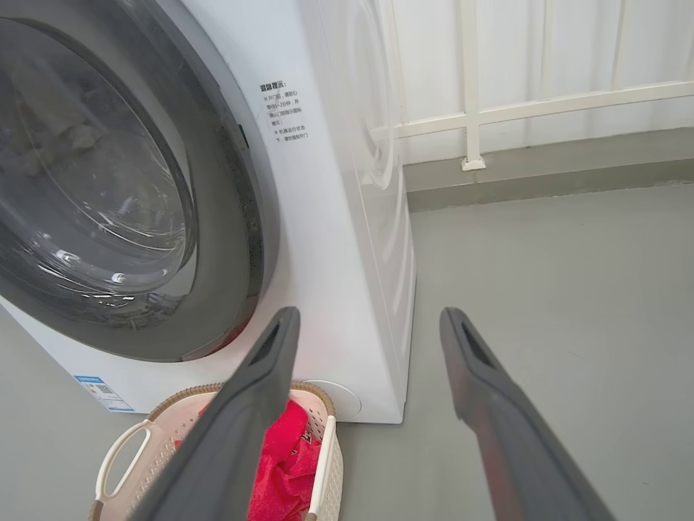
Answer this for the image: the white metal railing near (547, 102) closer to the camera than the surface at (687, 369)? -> No
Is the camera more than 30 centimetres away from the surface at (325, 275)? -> Yes
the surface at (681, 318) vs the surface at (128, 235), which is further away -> The surface at (681, 318)
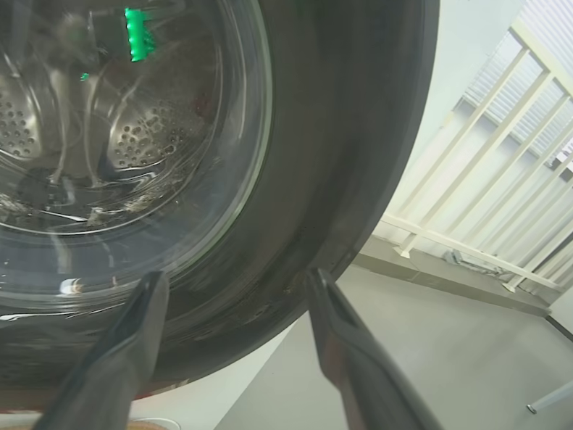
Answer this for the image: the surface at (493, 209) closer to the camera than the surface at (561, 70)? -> No
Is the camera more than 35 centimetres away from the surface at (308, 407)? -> Yes
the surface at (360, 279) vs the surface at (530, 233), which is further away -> The surface at (530, 233)
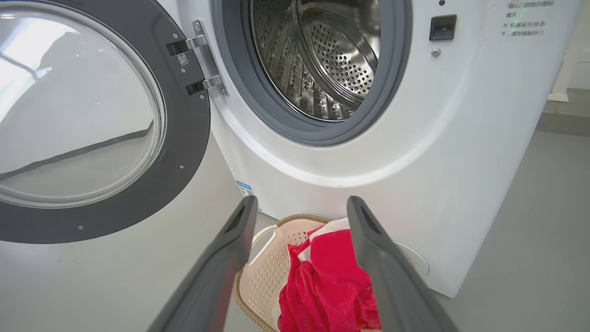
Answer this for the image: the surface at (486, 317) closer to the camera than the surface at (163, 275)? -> Yes
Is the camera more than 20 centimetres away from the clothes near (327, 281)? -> Yes
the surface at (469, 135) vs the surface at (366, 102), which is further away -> The surface at (366, 102)
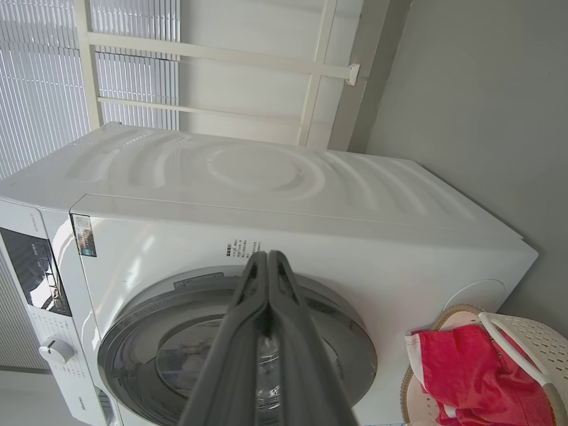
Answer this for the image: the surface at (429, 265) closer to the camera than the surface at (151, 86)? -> Yes
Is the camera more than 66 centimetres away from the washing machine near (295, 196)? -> No
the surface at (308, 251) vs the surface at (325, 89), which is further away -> The surface at (325, 89)
